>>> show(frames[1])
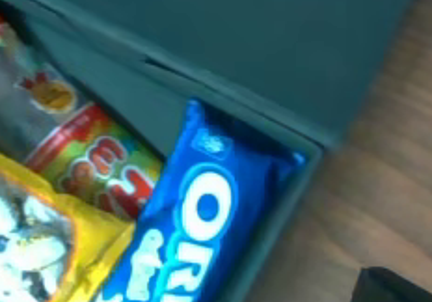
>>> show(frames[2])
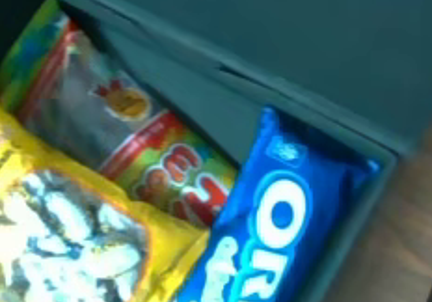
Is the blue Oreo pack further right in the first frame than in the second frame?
no
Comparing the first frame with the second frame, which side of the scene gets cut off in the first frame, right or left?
left
